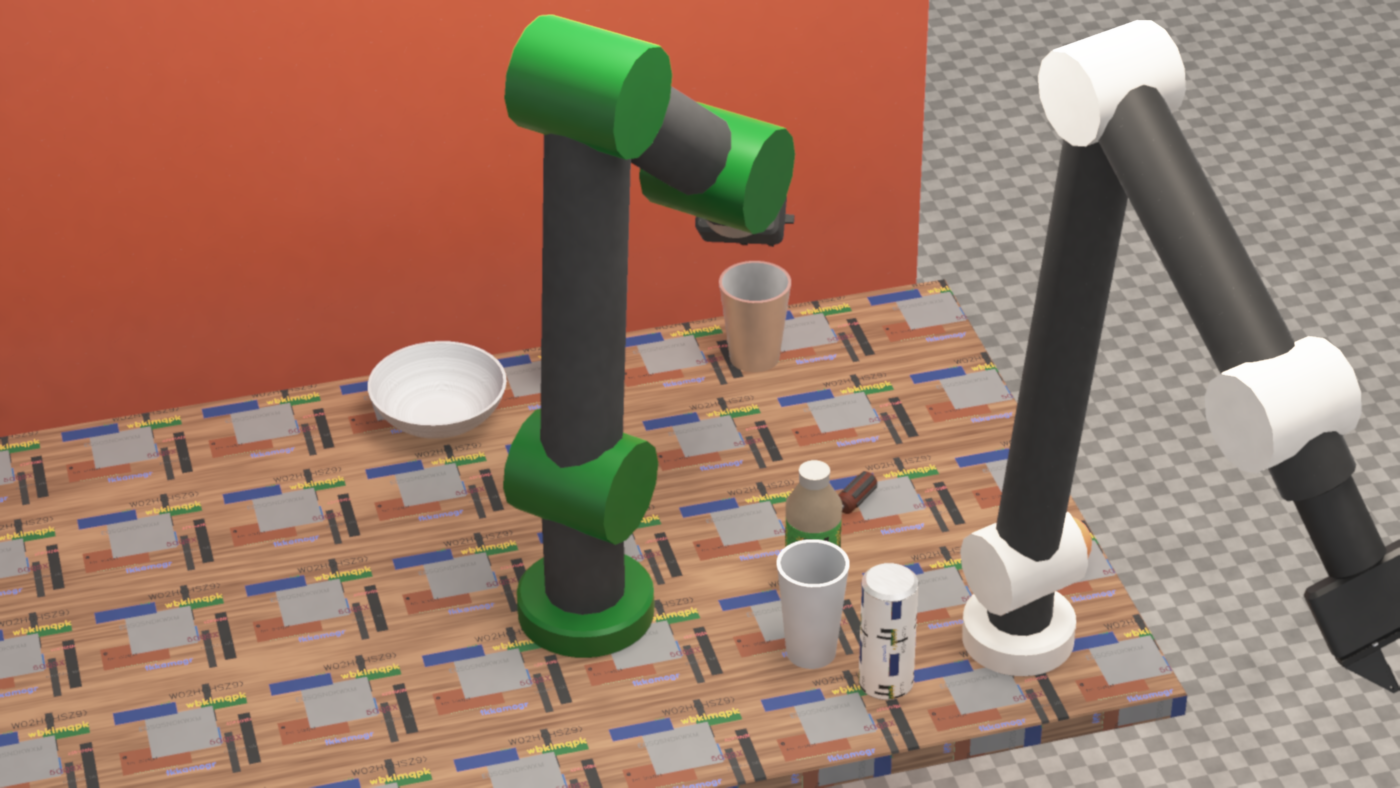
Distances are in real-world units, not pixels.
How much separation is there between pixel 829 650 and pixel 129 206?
0.920 m

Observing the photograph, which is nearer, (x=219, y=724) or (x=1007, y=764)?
(x=219, y=724)

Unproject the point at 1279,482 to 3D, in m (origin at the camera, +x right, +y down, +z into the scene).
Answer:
(0.458, 0.070, 2.478)

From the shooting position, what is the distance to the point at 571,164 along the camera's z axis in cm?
277.0

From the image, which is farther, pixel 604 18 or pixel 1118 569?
pixel 1118 569

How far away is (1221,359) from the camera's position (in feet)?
8.155

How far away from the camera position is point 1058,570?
2.978 m

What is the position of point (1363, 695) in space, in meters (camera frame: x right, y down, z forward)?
(0.881, 0.400, 4.162)

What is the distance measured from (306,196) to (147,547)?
0.450m

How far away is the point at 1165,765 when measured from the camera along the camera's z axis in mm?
4060

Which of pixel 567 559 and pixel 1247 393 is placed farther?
pixel 567 559

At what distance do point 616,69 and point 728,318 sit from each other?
28.04 inches

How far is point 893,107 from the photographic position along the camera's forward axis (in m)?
3.548

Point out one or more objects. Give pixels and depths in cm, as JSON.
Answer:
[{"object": "cup", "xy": [754, 313], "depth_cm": 335.8}]

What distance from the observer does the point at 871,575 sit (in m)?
2.945

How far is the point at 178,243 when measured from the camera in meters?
3.398

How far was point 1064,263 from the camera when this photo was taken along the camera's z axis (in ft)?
8.908

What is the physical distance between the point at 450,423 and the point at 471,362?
12.8 cm
